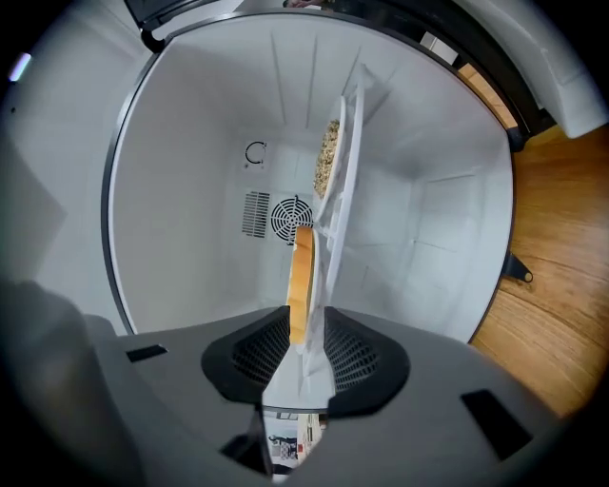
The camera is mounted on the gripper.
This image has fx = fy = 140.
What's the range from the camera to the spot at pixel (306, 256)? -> 14.3cm.
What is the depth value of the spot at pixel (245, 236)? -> 27.1cm.
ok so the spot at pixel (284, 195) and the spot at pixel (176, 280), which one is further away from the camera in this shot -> The spot at pixel (284, 195).
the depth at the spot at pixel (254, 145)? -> 24.1cm.
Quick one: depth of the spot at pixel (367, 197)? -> 27.1cm.
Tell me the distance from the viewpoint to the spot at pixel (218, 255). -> 24.7cm.
